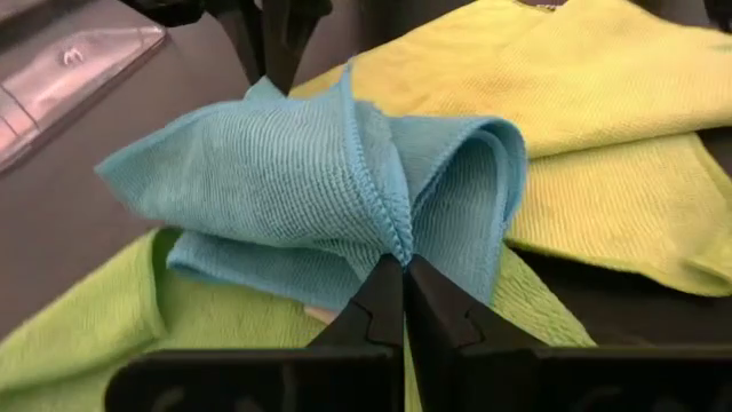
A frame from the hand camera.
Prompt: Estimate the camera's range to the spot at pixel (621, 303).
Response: Approx. 14.3 cm.

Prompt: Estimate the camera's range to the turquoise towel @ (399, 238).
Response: Approx. 10.5 cm.

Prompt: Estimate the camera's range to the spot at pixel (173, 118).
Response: Approx. 28.1 cm.

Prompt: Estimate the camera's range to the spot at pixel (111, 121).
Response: Approx. 29.2 cm.

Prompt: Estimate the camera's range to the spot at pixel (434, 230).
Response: Approx. 13.9 cm.

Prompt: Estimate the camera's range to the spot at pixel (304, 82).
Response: Approx. 28.6 cm.

